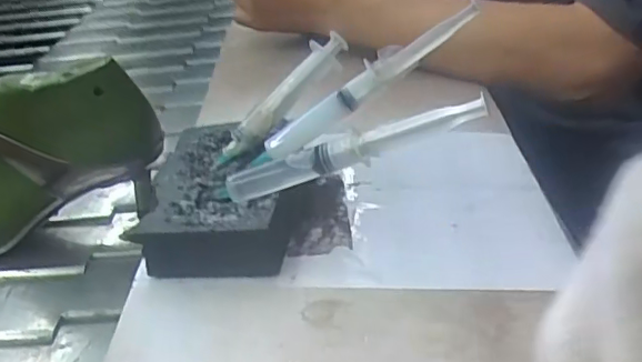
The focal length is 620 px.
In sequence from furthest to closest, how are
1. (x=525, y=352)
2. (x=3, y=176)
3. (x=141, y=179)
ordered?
(x=141, y=179)
(x=3, y=176)
(x=525, y=352)

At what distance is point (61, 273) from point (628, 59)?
18.32 inches

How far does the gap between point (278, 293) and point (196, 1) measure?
802 mm

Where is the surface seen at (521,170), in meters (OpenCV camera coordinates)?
(0.135, -0.007, 0.421)

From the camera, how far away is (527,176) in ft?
1.362

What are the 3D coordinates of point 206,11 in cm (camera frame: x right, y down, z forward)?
(-18.1, -26.7, 98.3)

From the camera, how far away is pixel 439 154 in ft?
1.410

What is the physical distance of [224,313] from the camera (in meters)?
0.326

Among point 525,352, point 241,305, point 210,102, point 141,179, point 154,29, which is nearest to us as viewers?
point 525,352

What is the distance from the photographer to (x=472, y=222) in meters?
0.380

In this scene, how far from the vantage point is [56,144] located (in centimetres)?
44.7

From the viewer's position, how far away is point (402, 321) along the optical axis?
311mm

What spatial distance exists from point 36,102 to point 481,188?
12.19 inches

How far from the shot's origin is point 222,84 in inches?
23.82

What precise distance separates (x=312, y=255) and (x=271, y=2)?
0.337m

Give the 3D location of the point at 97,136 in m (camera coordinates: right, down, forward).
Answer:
(-0.163, -0.033, 0.454)

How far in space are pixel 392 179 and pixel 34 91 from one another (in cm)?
25.4

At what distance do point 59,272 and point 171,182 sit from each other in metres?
0.150

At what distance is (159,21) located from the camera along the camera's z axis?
99.6cm

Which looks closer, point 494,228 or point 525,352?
point 525,352

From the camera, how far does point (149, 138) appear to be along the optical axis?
471mm

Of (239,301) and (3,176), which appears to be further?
(3,176)

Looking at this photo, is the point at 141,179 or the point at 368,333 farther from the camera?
the point at 141,179
